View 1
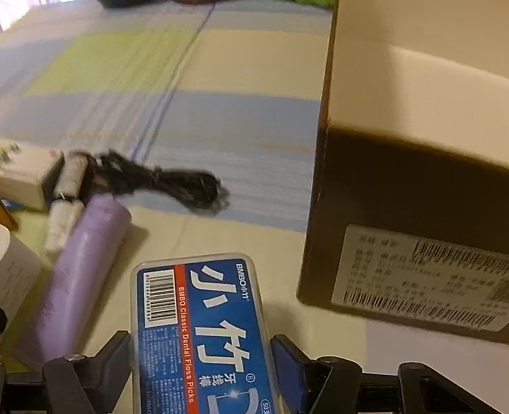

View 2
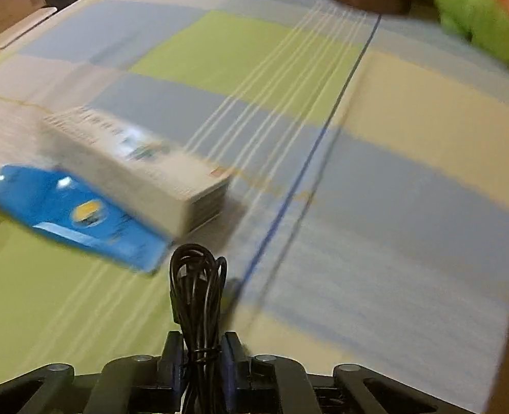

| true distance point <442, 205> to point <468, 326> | 8.0 centimetres |
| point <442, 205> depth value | 22.3 centimetres |
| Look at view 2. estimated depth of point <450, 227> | 21.3 centimetres |
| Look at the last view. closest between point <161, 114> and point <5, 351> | point <5, 351> |
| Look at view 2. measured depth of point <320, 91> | 29.3 centimetres |
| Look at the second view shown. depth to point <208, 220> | 20.2 centimetres |
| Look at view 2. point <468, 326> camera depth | 17.1 centimetres |
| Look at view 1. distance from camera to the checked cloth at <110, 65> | 39.6 centimetres |
